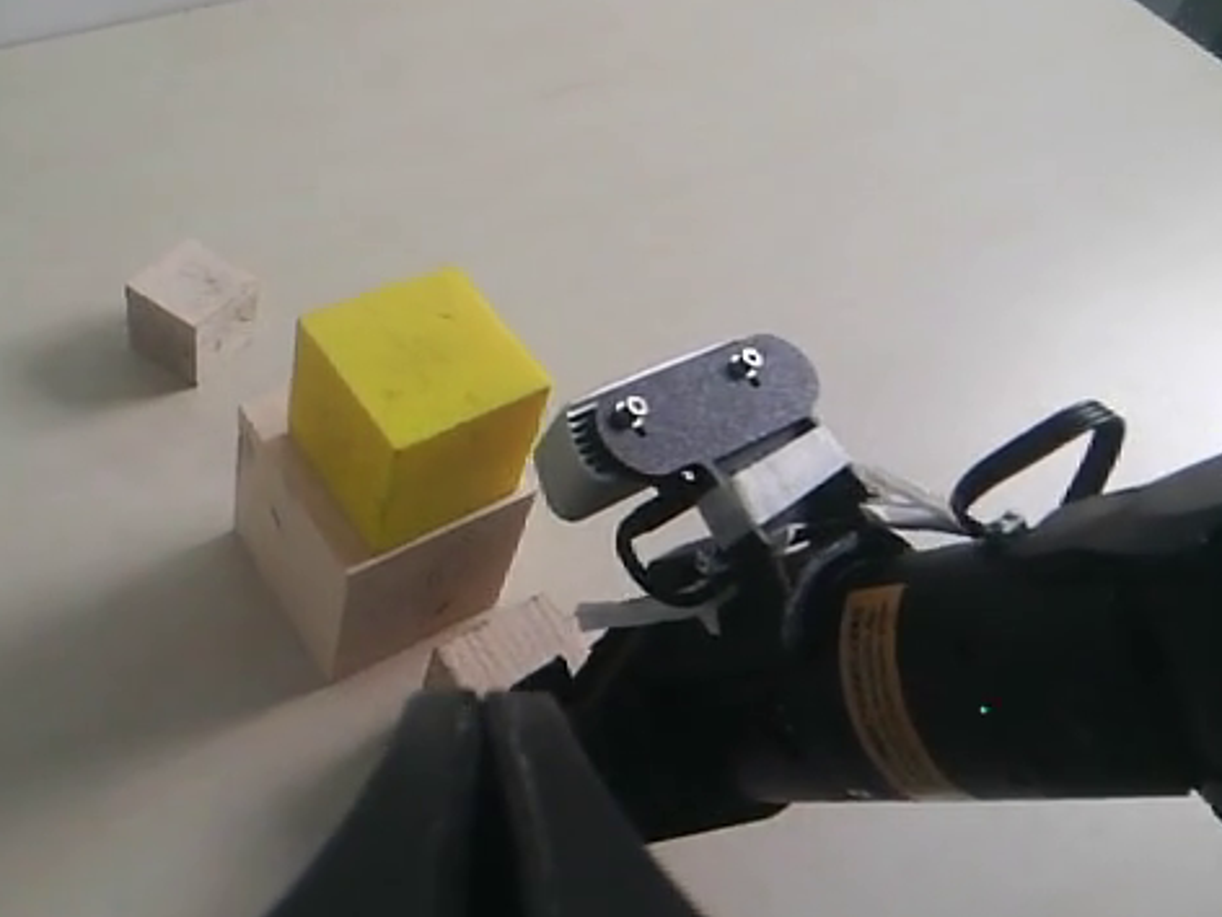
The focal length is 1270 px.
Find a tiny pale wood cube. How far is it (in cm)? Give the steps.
Pixel: (192, 304)
Edge pixels: (135, 278), (242, 343)
Apparent size = sqrt((242 - 135)**2 + (343 - 278)**2) = 125 px
Actual size ~ 5.4 cm
Distance from the camera = focal length * actual size / apparent size = 1270 * 5.4 / 125 = 54.9 cm
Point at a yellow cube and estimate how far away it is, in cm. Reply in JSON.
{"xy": [418, 400], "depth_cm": 39.5}
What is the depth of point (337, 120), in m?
0.691
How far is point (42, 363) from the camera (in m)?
0.553
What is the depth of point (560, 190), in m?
0.684
